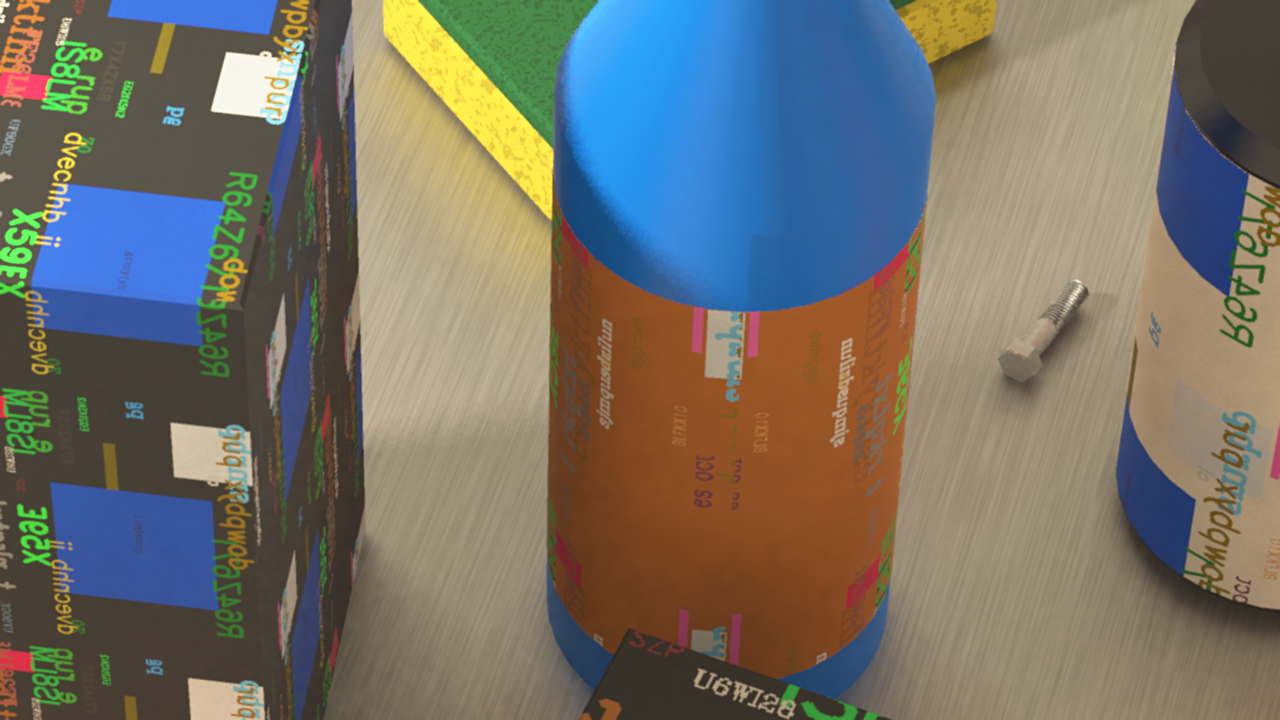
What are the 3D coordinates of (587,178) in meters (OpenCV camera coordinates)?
(-0.009, -0.031, 0.872)

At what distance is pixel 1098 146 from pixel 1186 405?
126mm

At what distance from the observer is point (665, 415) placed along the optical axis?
0.900 meters

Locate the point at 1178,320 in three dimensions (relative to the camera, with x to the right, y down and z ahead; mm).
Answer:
(99, -7, 943)

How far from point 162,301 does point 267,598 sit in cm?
8.2

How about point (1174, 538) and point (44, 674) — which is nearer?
point (44, 674)

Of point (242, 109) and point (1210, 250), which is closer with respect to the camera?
point (242, 109)

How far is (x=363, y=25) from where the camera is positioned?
1.087 m

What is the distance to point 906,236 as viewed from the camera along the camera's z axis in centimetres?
88.5

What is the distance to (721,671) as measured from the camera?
2.937ft

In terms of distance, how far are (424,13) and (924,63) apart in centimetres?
20.1

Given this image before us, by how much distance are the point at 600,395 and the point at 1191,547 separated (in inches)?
5.36

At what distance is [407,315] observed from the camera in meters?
1.033

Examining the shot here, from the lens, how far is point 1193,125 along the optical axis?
911 millimetres

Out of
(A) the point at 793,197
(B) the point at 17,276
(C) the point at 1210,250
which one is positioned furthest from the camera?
(C) the point at 1210,250

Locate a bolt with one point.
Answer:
(1041, 334)

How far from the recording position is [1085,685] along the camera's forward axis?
0.974 metres

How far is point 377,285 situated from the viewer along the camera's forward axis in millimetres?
1038
